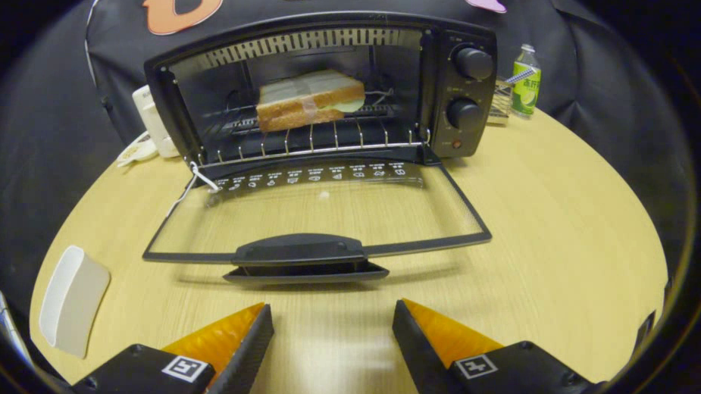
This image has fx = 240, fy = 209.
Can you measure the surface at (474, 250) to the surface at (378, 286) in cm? 9.0
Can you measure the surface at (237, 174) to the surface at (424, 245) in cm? 19.9
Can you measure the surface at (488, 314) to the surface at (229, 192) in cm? 28.8
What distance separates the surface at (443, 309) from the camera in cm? 14.5
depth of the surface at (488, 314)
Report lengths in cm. 13.6
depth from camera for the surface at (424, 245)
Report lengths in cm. 15.2
